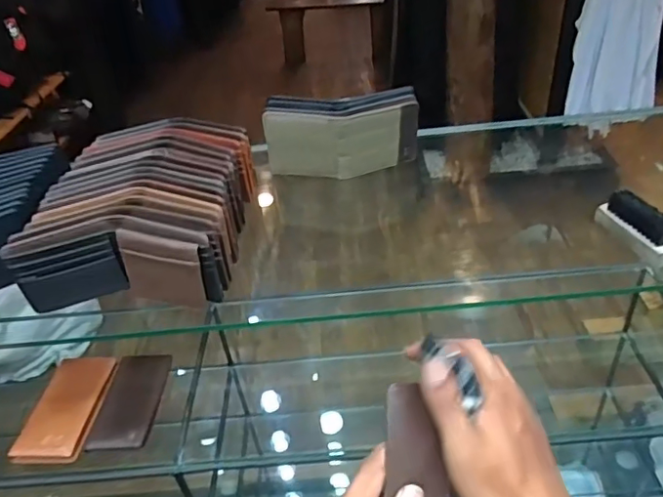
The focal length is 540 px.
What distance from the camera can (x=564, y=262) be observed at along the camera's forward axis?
2.162 meters

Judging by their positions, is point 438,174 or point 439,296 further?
point 438,174

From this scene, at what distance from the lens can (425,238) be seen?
2434mm

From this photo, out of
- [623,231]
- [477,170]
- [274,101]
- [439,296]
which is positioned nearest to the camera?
[623,231]

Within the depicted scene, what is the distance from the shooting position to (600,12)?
225.3 cm

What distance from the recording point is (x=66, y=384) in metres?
0.854

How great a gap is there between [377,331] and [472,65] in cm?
125.5

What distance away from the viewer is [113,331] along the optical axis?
2068 millimetres

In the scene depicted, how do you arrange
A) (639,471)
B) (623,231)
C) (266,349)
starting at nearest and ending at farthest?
(623,231) → (639,471) → (266,349)

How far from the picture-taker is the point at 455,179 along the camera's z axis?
284.9 centimetres

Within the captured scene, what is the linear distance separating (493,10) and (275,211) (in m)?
1.250

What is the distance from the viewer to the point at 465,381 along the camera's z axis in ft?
1.206

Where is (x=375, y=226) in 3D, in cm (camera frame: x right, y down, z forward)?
(20.0, -10.2, 247.9)

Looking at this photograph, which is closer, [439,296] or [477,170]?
[439,296]

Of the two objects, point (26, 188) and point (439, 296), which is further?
point (439, 296)

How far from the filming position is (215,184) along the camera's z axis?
60.9cm

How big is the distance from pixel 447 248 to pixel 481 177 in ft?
2.088

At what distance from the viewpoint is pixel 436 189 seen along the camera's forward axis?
113.50 inches

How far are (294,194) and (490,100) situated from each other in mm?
1003

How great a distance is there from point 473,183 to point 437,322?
1052 millimetres

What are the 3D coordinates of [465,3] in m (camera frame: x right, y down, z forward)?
(0.553, -1.013, 2.250)

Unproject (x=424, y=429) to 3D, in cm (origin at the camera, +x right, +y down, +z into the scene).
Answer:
(6.3, 12.3, 37.2)

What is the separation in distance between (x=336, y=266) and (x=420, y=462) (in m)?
2.036
